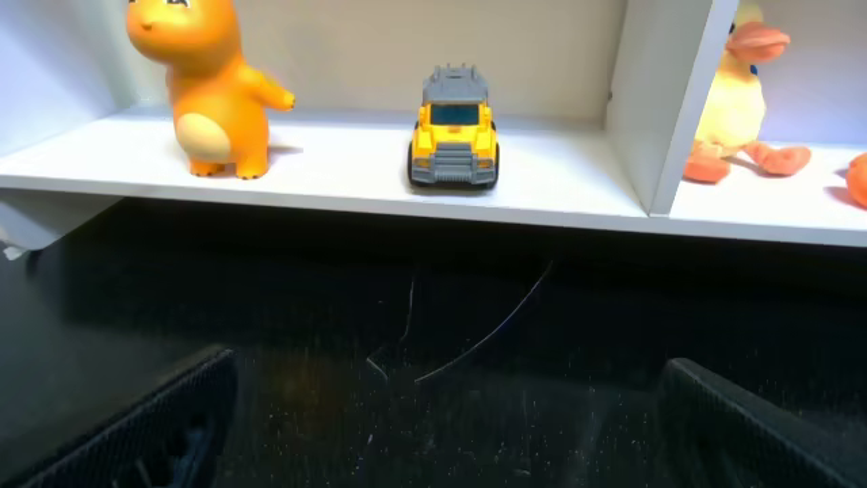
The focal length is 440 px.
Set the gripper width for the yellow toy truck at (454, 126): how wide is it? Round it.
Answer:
2 inches.
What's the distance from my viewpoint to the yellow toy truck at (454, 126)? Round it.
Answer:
11 inches.
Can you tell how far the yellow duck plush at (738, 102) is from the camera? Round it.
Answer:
12 inches.
